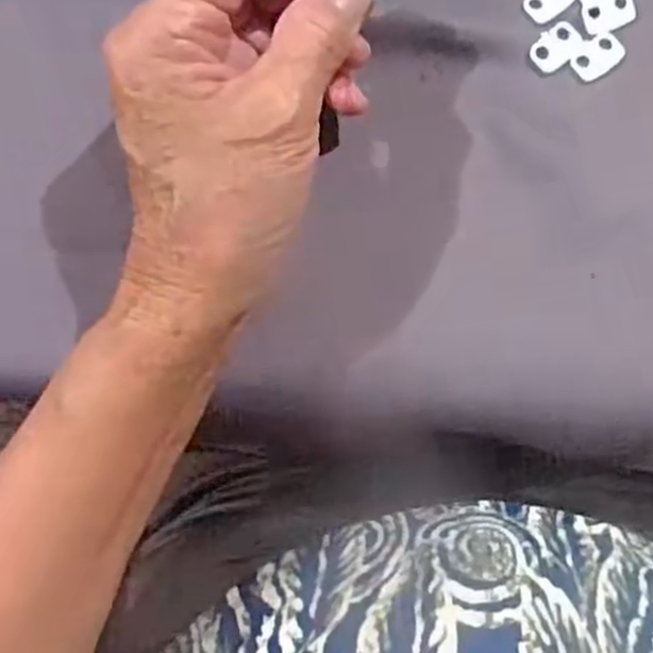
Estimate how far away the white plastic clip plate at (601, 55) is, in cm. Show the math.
Opposite edges: (575, 74), (617, 38)
Real size ≈ 2.0 cm
Size in pixels = √((617 - 575)² + (74 - 38)²) = 55 px
Focal length ≈ 790 px
Depth = focal length · real size / size in pixels = 790 · 2.0 / 55 = 28.7 cm
